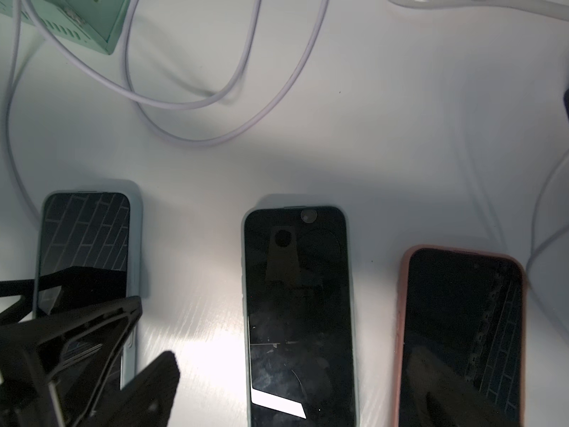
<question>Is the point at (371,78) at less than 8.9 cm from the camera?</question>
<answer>no</answer>
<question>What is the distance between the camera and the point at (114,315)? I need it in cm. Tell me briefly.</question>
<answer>15.1 cm from the camera.</answer>
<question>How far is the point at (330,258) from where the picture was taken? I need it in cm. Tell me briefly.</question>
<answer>16.8 cm.</answer>
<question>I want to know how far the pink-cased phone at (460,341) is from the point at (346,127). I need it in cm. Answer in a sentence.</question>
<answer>It's about 15.7 cm.</answer>
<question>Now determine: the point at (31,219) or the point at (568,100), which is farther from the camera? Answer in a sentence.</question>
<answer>The point at (31,219) is the more distant one.</answer>
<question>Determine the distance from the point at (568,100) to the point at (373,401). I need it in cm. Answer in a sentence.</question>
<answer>I get 24.1 cm.</answer>
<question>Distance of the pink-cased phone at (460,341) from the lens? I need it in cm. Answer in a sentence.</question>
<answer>It's 15.4 cm away.</answer>
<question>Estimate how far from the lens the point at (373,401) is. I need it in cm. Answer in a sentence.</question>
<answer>I'd estimate 16.3 cm.</answer>
